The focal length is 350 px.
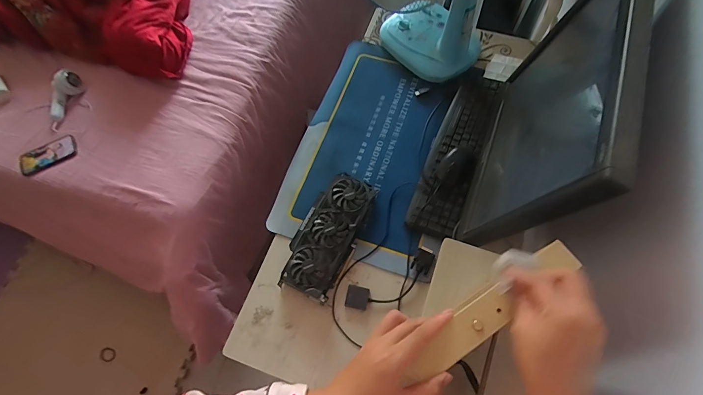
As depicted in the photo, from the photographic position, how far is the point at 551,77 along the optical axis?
0.86 meters

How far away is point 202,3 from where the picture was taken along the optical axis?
1.37 meters

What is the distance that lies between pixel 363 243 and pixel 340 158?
0.738 feet

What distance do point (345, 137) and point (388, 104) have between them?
0.494 ft

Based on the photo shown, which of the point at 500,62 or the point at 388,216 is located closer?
the point at 388,216

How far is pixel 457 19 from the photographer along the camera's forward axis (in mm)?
810

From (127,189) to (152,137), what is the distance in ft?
0.62

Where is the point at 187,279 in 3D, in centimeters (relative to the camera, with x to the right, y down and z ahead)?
(-48.8, 24.4, 104.3)

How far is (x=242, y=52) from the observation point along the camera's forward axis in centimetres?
123.6

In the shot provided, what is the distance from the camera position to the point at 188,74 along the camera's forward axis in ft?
3.98

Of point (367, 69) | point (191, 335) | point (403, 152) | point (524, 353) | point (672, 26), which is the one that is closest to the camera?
point (524, 353)

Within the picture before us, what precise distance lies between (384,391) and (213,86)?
112.3 cm

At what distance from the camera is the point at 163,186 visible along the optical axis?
3.579 feet

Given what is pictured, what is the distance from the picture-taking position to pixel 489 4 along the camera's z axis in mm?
1447

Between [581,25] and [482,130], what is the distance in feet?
1.05

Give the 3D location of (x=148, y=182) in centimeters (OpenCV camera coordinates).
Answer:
(-62.1, -4.5, 107.6)

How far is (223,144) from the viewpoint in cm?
111.1

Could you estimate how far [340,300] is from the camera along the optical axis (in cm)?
73.2

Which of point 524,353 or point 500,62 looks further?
point 500,62

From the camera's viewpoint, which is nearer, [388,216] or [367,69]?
[388,216]

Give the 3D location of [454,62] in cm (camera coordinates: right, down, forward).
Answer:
(26.8, -35.0, 90.6)

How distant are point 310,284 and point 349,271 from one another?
9.1cm

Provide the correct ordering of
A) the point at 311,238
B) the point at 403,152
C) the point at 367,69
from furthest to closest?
the point at 367,69, the point at 403,152, the point at 311,238
